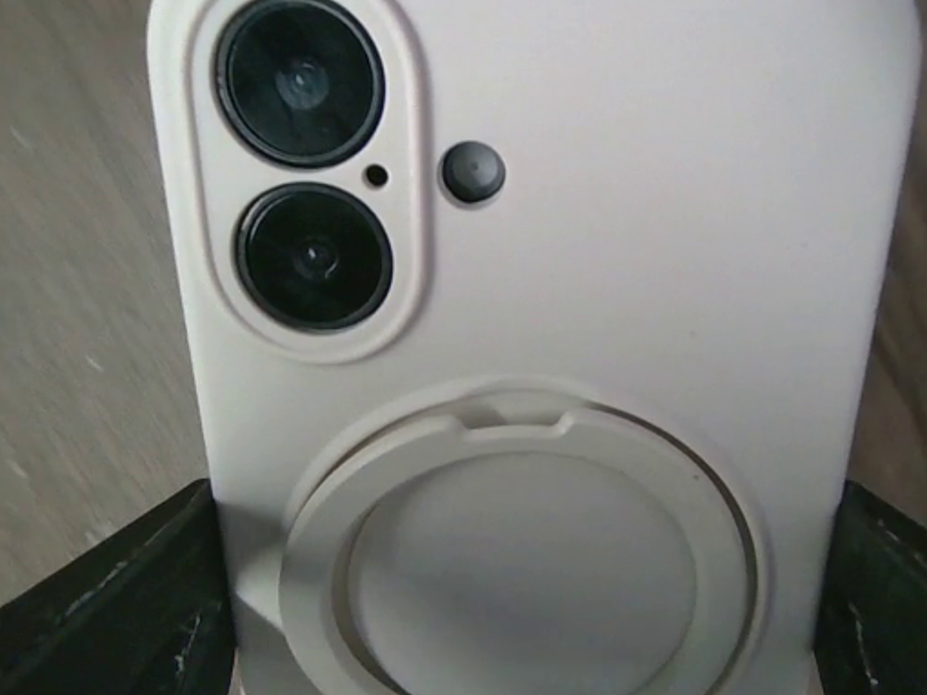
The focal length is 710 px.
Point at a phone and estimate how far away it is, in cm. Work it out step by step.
Position in the image: (531, 184)
Endpoints: (184, 307), (875, 307)
Span in the image = 875 - 184 = 691 px
Actual span ≈ 7.4 cm
Distance from the camera = focal length × actual span / span in the image = 710 × 7.4 / 691 = 7.6 cm
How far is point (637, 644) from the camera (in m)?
0.086
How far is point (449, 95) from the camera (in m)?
0.069
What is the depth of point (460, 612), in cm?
8.6
